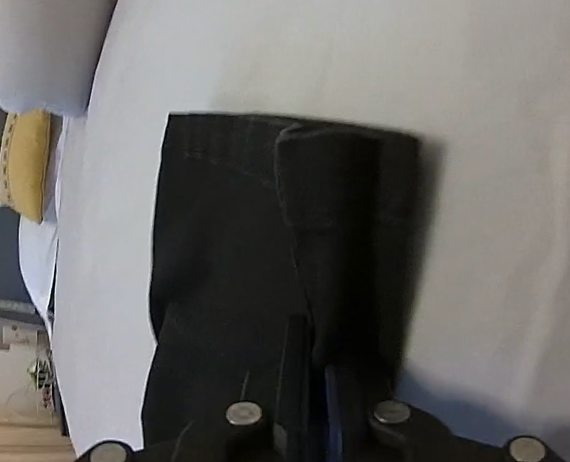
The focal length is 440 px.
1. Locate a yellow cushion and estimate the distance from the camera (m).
column 26, row 166, 1.32 m
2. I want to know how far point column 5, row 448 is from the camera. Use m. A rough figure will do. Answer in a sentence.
Judging by eye, point column 5, row 448 is 1.57 m from the camera.
